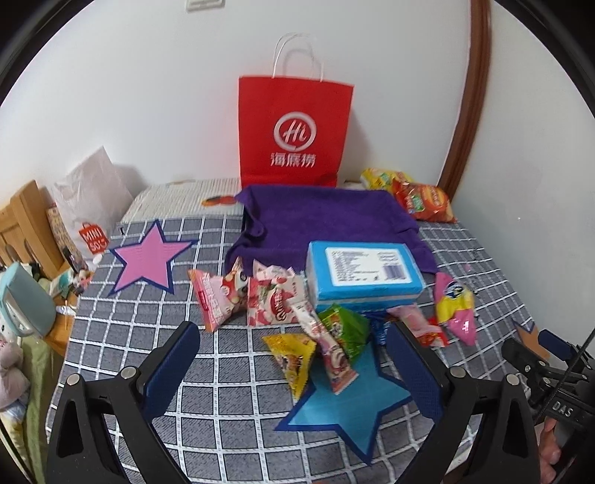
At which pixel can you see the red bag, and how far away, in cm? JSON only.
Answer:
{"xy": [295, 130], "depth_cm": 40.8}

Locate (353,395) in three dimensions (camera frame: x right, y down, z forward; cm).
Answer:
(6.8, 15.4, 22.0)

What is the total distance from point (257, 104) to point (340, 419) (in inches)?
19.93

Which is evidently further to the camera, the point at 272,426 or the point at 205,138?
the point at 205,138

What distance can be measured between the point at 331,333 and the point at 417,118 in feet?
2.167

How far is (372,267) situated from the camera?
0.292 meters

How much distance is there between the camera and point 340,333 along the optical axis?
0.242 metres

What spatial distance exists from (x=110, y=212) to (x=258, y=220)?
1.264 feet

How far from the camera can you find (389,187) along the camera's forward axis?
52.2cm

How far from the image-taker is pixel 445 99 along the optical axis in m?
0.466

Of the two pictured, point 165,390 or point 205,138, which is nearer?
point 165,390

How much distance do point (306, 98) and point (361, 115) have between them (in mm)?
228

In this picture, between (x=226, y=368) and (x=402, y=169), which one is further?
(x=402, y=169)

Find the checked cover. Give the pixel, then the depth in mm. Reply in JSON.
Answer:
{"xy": [231, 372], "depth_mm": 232}

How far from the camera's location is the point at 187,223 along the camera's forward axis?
407 mm

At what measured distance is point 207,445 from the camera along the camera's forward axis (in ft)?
0.534

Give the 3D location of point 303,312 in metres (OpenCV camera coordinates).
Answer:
(0.011, 0.059, 0.245)

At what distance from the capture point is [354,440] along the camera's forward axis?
0.180 m

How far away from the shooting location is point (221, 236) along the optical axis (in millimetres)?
393
